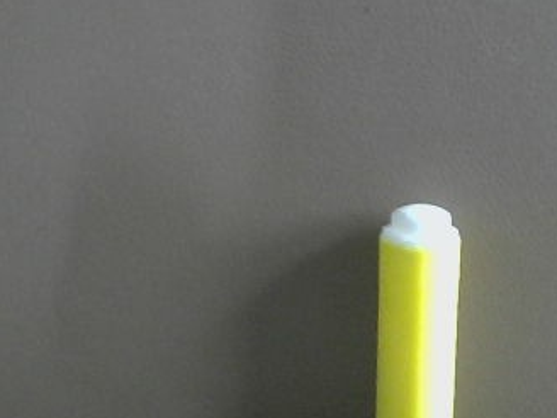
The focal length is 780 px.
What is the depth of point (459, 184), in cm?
16.4
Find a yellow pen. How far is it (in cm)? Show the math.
Position in the image: (420, 242)
Edge pixels: (378, 370), (454, 372)
Apparent span = √((454 − 378)² + (372 − 370)²) = 76 px
True span ≈ 1.5 cm
Distance = focal length × true span ÷ apparent span = 780 × 1.5 ÷ 76 = 15.4 cm
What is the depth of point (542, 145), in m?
0.164
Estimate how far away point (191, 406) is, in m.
0.166
